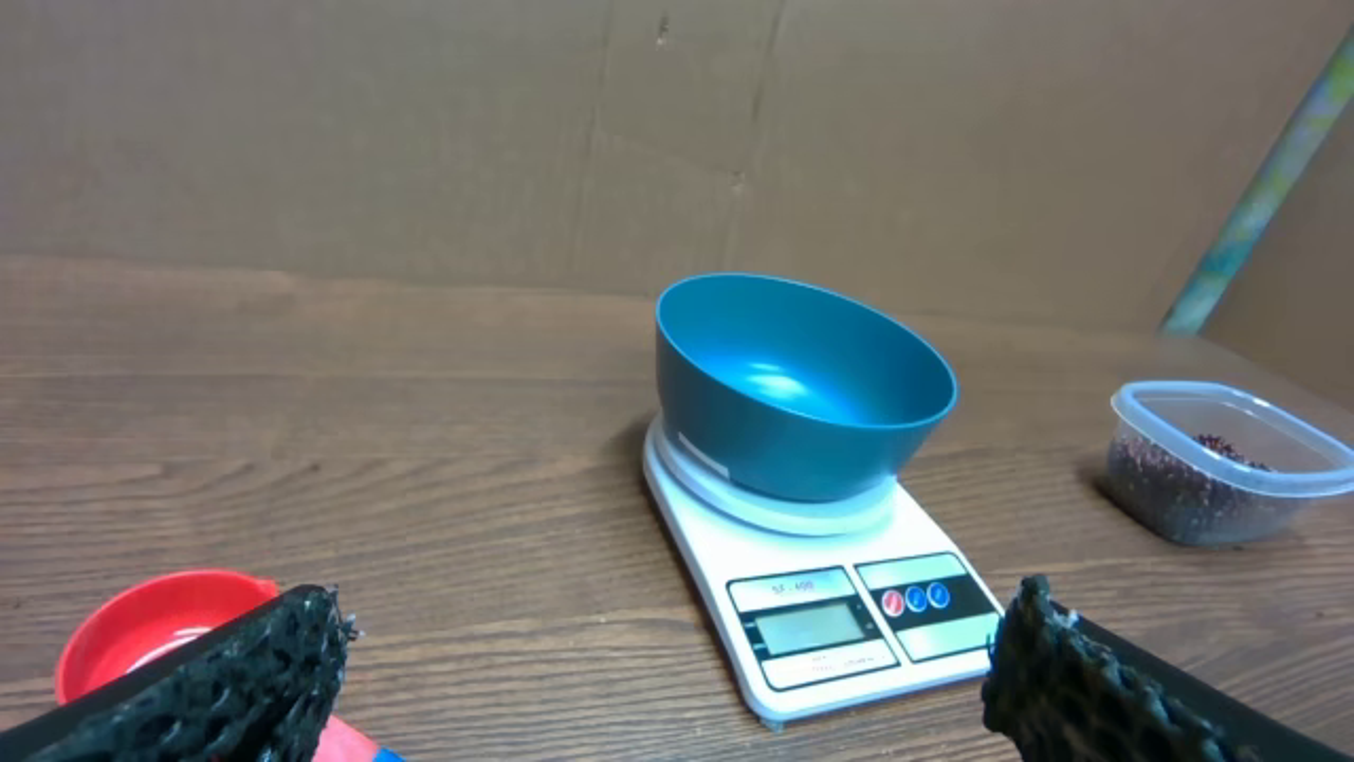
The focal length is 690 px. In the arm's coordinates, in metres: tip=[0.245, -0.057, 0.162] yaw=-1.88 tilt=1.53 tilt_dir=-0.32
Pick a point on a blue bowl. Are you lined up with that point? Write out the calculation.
Blue bowl: pixel (807, 390)
Where the gripper would land if lowered vertically: below the picture
Gap right in the picture ≈ 0.113 m
Gap up in the picture ≈ 0.326 m
Picture right, in the arm's axes = (cos(yaw), sin(yaw)) = (cos(-1.88), sin(-1.88)) = (-0.304, -0.953)
Picture up, in the arm's axes = (-sin(yaw), cos(yaw)) = (0.953, -0.304)
Move = gap right · picture right + gap up · picture up = 0.113 · (-0.304, -0.953) + 0.326 · (0.953, -0.304) = (0.276, -0.207) m
New position = tip + move = (0.245, -0.057) + (0.276, -0.207) = (0.521, -0.264) m
Distance to move = √(0.276² + (-0.207)²) = 0.345 m
Lined up (within 0.02 m)? 0.345 ≥ 0.02, so no
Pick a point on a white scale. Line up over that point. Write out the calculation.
White scale: pixel (853, 606)
Where the gripper would land if lowered vertically: below the picture
Gap right in the picture ≈ 0.118 m
Gap up in the picture ≈ 0.168 m
Picture right, in the arm's axes = (cos(yaw), sin(yaw)) = (cos(-1.88), sin(-1.88)) = (-0.304, -0.953)
Picture up, in the arm's axes = (-sin(yaw), cos(yaw)) = (0.953, -0.304)
Move = gap right · picture right + gap up · picture up = 0.118 · (-0.304, -0.953) + 0.168 · (0.953, -0.304) = (0.124, -0.164) m
New position = tip + move = (0.245, -0.057) + (0.124, -0.164) = (0.369, -0.221) m
Distance to move = √(0.124² + (-0.164)²) = 0.206 m
Lined up to begin with (within 0.02 m)? 0.206 ≥ 0.02, so no
